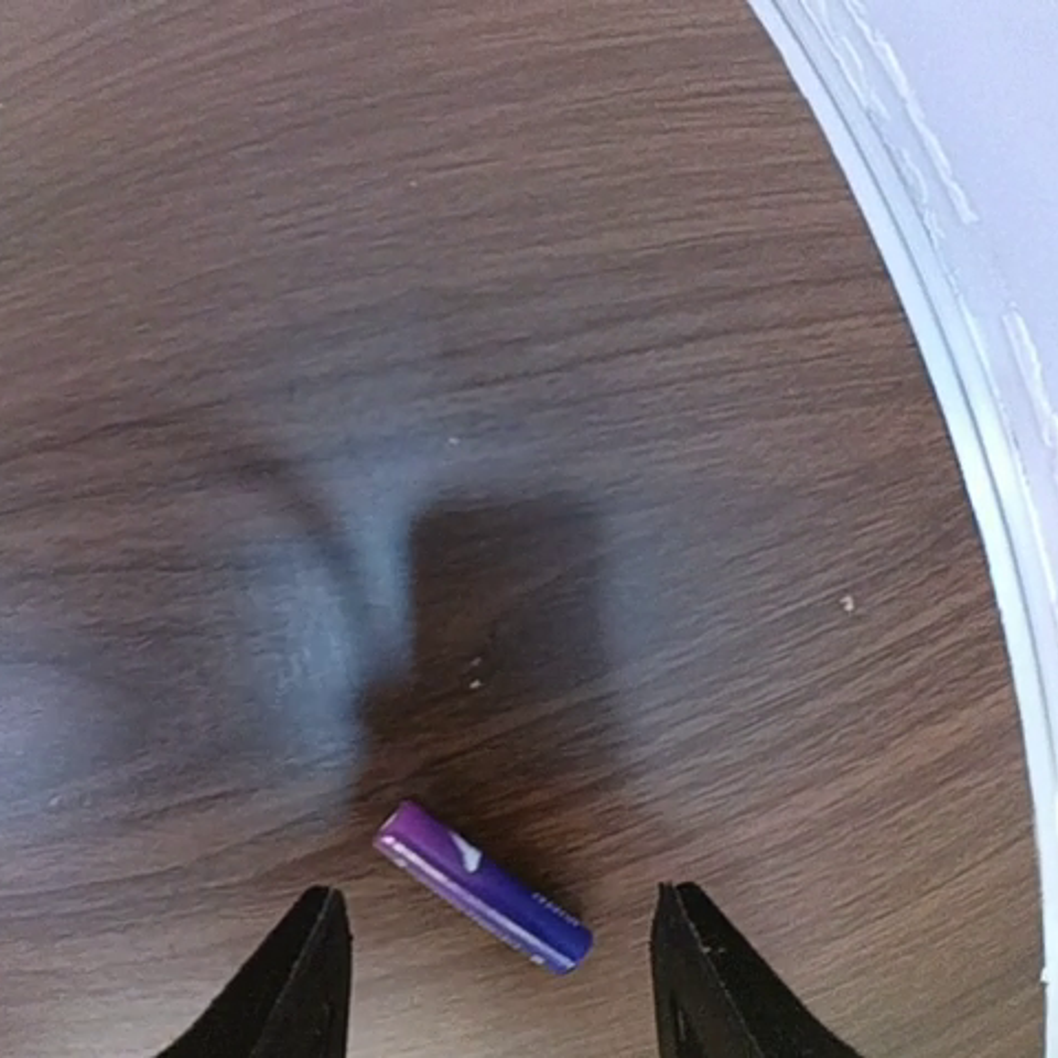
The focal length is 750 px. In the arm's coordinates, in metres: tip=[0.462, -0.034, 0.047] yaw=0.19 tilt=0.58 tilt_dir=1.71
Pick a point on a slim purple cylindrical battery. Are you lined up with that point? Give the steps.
Slim purple cylindrical battery: at (417, 843)
Going straight down, the gripper lands at: (495, 867)
Gap right in the image ≈ -0.013 m
Gap up in the image ≈ 0.005 m
Image right, in the arm's axes = (cos(yaw), sin(yaw)) = (cos(0.19), sin(0.19)) = (0.982, 0.189)
Image up, in the arm's axes = (-sin(yaw), cos(yaw)) = (-0.189, 0.982)
Move = gap right × image right + gap up × image up = -0.013 × (0.982, 0.189) + 0.005 × (-0.189, 0.982) = (-0.014, 0.002) m
New position = tip + move = (0.462, -0.034) + (-0.014, 0.002) = (0.448, -0.032) m
Length of the move = √((-0.014)² + 0.002²) = 0.014 m
Lined up (within 0.02 m)? 0.014 < 0.02, so yes
